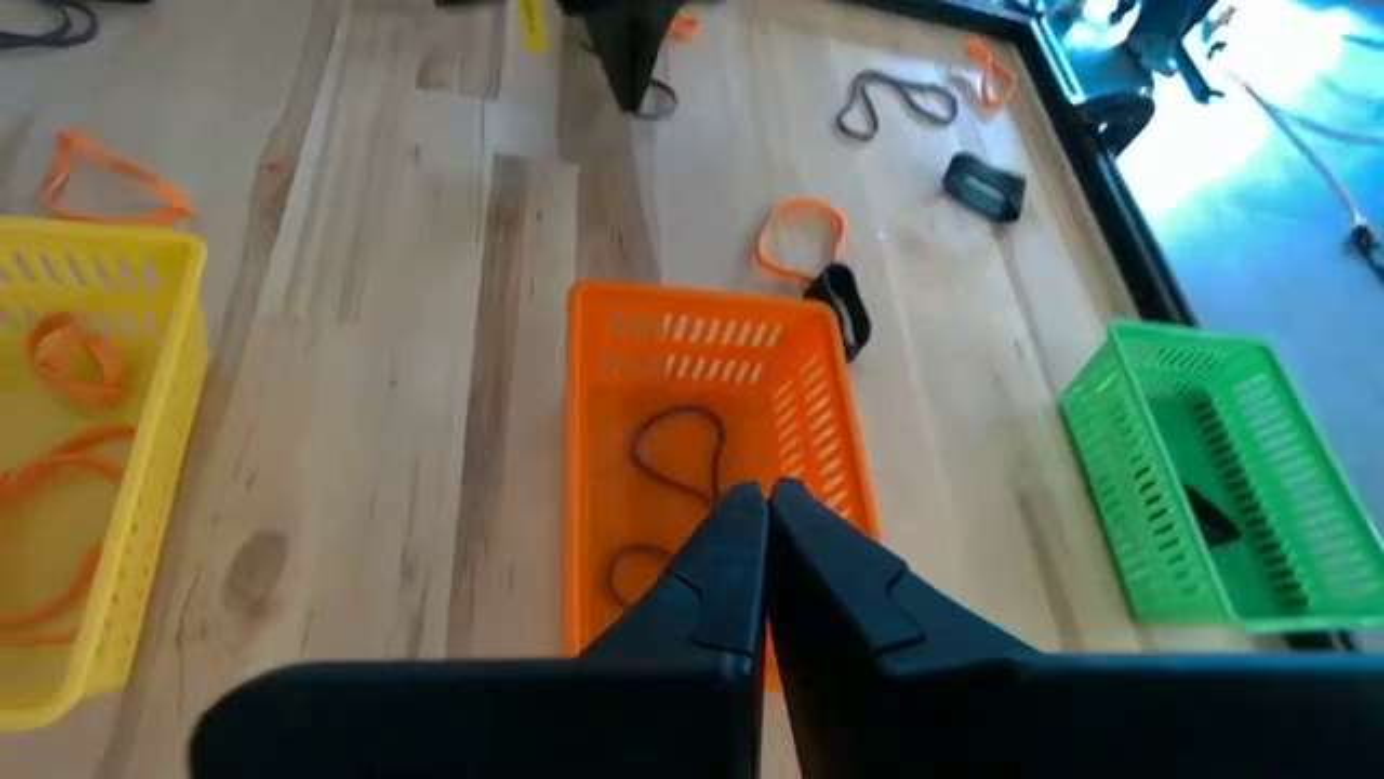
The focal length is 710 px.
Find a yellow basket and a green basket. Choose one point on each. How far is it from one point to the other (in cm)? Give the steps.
Yellow basket: at (117, 273), depth ≈ 23.8 cm
Green basket: at (1183, 412), depth ≈ 40.9 cm
Offset in the image plane ≈ 48.4 cm
Depth offset = 40.9 - 23.8 = 17.1 cm
Distance = √(offset in the image plane² + depth offset²) = √(48.4² + 17.1²) = 51.3 cm
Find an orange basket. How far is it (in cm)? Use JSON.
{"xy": [723, 353], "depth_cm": 31.2}
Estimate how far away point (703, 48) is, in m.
0.462
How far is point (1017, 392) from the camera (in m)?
0.389
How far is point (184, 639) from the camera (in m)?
0.227
